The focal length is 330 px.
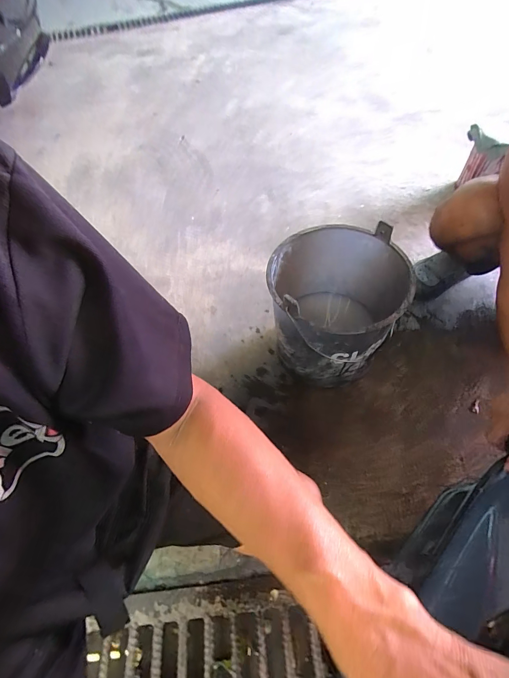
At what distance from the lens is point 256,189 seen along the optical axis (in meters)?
1.500

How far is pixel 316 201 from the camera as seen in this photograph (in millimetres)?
1291

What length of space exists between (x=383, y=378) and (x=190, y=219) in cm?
103.4

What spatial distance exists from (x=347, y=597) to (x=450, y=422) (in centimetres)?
71.6

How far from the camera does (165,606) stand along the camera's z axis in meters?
0.649

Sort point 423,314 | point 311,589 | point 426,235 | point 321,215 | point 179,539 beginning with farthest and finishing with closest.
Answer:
point 321,215 → point 426,235 → point 423,314 → point 179,539 → point 311,589

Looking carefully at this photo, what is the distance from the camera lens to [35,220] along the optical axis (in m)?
0.181

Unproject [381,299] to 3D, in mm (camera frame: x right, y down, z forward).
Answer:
(328, -102, 851)

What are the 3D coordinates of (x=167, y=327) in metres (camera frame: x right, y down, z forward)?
(-0.076, -0.010, 0.288)

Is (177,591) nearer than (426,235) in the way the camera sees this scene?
Yes

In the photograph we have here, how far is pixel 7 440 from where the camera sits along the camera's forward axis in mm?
229

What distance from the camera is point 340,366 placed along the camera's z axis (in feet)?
2.436

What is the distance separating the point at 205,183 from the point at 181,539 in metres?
1.441

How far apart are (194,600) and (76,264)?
719 mm

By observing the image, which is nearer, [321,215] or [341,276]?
[341,276]

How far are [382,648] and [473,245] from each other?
76.1 cm

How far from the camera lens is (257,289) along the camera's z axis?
1025 mm

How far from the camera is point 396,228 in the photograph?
1186mm

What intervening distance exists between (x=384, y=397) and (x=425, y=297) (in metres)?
0.359

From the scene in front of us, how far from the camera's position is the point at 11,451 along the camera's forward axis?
23.6cm

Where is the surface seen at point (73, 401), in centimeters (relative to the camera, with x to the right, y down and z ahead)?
(-11.9, 4.1, 21.7)

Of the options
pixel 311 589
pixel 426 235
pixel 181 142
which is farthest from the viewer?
pixel 181 142

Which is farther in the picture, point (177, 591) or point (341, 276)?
point (341, 276)
